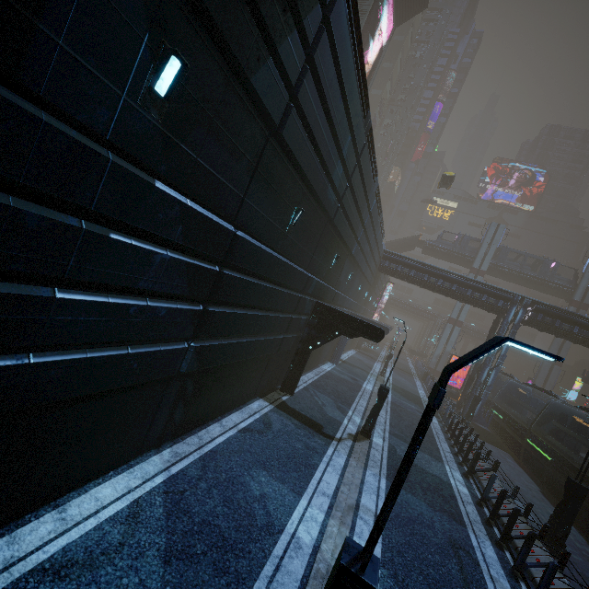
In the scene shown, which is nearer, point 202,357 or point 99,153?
point 99,153

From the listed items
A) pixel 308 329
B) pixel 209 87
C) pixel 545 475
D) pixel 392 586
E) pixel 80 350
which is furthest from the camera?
pixel 545 475

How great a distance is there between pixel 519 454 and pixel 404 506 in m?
17.4

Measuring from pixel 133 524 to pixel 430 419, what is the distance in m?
5.78

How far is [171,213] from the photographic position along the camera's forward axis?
4.88 meters

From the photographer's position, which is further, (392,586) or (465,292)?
(465,292)

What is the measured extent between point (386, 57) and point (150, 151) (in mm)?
78421

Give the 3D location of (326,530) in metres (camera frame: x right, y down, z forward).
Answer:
(0.78, 5.78, 7.21)

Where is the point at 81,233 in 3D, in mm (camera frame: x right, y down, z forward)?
(-2721, -782, 3762)

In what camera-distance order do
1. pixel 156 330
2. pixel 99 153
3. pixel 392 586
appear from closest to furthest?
pixel 99 153 → pixel 156 330 → pixel 392 586

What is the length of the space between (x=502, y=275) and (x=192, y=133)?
58.4 metres

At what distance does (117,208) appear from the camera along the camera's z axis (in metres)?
4.05

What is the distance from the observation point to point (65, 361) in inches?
167

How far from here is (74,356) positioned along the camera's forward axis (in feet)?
14.2

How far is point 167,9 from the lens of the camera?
3.84 m

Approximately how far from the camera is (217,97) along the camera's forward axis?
5070 mm

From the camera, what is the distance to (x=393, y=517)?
8781mm

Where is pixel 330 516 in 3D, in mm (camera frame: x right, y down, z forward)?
(954, 5834, 7730)

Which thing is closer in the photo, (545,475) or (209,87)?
(209,87)

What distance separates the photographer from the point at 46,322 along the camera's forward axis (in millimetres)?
3803

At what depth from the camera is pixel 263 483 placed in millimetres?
7945

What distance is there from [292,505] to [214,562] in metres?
2.64

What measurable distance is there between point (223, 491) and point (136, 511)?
1.99m
